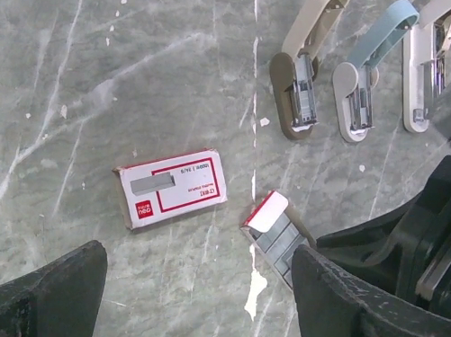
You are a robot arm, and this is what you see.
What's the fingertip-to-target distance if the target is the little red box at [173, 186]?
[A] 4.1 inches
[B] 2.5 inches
[A] 4.1 inches
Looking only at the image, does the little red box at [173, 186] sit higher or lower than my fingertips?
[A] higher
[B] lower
[A] higher
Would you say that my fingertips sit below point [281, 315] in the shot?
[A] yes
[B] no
[B] no
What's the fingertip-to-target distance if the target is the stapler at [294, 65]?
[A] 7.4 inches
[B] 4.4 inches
[A] 7.4 inches
